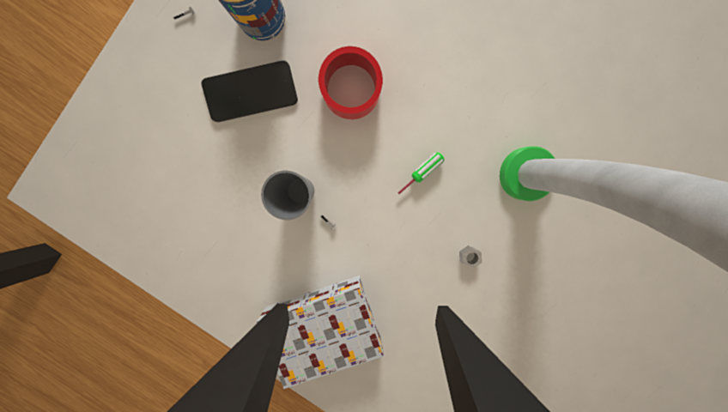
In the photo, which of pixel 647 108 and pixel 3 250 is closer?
pixel 647 108

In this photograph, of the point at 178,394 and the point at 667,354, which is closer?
the point at 667,354

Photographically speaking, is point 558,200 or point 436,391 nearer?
point 558,200

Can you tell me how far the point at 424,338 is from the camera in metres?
0.512

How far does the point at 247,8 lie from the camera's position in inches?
13.99

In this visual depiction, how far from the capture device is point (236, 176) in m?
0.469

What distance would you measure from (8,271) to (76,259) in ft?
0.718

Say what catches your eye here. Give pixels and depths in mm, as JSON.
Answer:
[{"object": "box", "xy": [328, 332], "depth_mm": 450}, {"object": "screwdriver", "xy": [426, 169], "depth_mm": 454}, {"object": "phone", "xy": [249, 91], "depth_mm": 446}, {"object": "nut", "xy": [474, 261], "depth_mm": 487}, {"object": "bolt", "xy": [329, 222], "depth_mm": 474}, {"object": "cup", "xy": [287, 195], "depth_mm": 464}]

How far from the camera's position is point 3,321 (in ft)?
4.527

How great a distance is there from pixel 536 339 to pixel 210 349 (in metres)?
1.496

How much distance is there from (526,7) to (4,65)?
6.650 ft

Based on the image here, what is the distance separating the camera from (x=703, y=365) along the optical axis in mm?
531

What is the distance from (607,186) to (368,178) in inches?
12.03

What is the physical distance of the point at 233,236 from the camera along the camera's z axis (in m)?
0.481

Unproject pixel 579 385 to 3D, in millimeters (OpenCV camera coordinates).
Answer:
(404, 338, 530)

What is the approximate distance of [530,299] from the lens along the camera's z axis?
507mm

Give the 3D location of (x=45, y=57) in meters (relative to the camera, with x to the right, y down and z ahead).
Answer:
(-1.401, -0.652, 1.241)

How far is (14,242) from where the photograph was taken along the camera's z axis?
1335 millimetres
